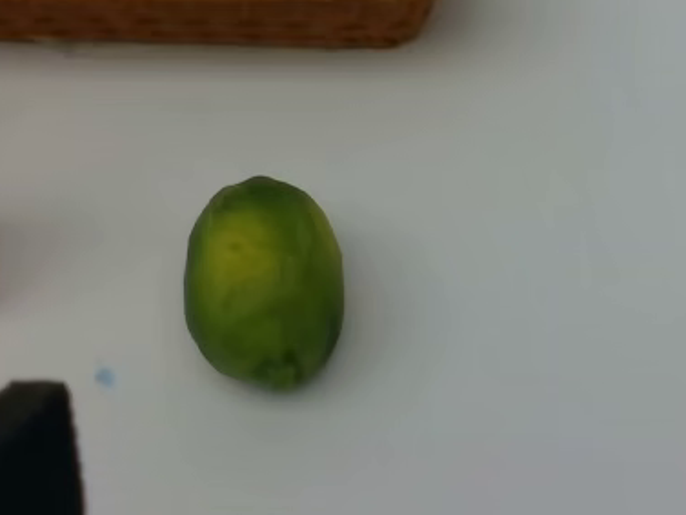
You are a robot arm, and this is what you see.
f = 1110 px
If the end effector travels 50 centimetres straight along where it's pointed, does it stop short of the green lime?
no

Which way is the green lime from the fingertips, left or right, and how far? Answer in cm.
left: 5.8

